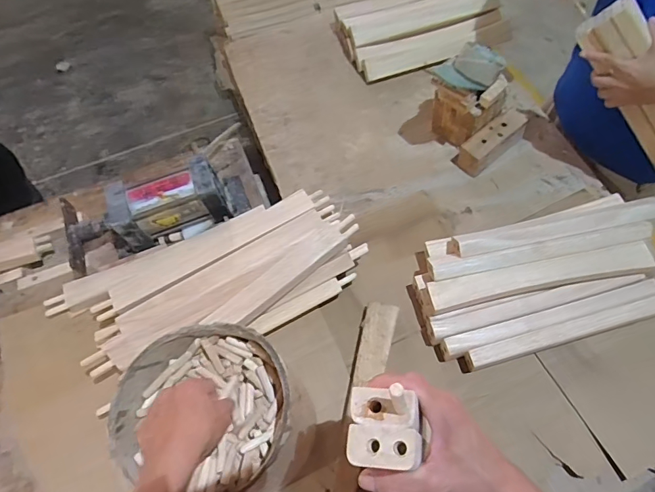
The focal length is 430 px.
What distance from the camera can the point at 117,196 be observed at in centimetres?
79.9

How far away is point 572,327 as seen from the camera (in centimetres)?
63.4

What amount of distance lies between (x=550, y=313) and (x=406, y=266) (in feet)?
0.827

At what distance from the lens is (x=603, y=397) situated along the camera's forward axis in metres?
0.610

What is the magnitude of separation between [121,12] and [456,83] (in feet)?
7.787

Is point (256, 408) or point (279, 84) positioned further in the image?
point (279, 84)

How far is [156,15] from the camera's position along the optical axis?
236.4 centimetres

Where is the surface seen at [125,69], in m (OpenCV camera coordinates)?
(-0.977, -0.868, 2.262)

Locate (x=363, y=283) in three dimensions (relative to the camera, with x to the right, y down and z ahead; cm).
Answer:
(6.7, 6.7, 75.5)

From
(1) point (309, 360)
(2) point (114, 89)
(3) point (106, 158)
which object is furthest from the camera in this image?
(2) point (114, 89)

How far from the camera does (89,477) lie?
672 mm

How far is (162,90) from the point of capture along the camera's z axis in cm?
208.6

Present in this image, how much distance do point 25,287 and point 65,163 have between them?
1430 mm

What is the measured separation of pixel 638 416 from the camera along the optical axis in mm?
594

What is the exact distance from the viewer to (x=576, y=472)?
22.38 inches

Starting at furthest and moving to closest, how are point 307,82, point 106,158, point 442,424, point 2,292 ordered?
1. point 106,158
2. point 307,82
3. point 2,292
4. point 442,424

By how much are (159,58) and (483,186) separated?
1944 millimetres

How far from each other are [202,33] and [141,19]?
0.481 m

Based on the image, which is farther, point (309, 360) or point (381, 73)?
point (381, 73)

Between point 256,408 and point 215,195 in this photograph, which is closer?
point 256,408

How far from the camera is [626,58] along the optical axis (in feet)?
1.967

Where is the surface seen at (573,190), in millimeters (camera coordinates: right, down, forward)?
(478, -108, 780)

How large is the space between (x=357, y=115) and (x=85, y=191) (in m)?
0.574
